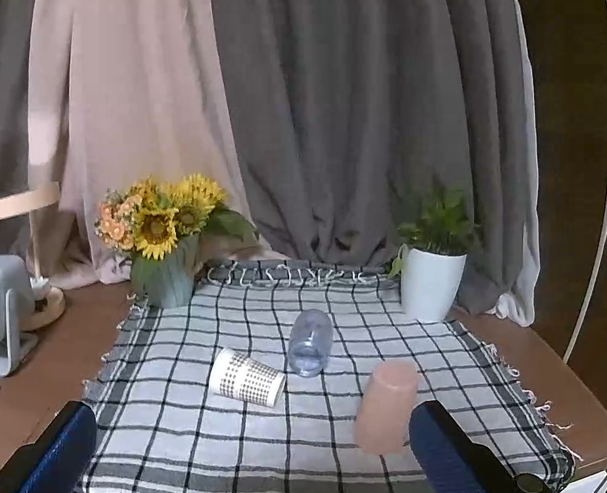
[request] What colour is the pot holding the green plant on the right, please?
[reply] The pot is white.
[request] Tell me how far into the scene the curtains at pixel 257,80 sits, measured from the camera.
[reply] ~0.760 meters
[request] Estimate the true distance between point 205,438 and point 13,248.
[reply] ~0.834 meters
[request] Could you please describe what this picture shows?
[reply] Three cup-like objects lie on a checked cloth with fringed edges, with a vase of flowers and a potted plant behind them, curtains in the background, and dark gripper fingers at the bottom edge.
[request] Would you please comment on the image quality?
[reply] The image is a little soft and grainy, but the main objects are clear enough to make out.
